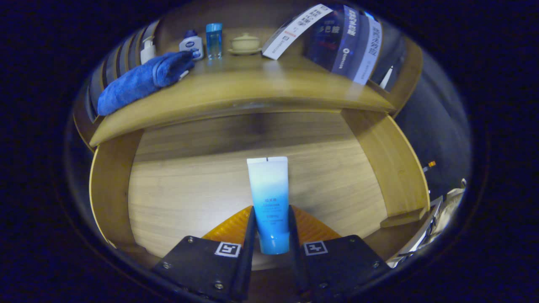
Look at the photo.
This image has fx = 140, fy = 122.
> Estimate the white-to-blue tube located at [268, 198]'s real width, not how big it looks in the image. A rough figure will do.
Roughly 3 cm.
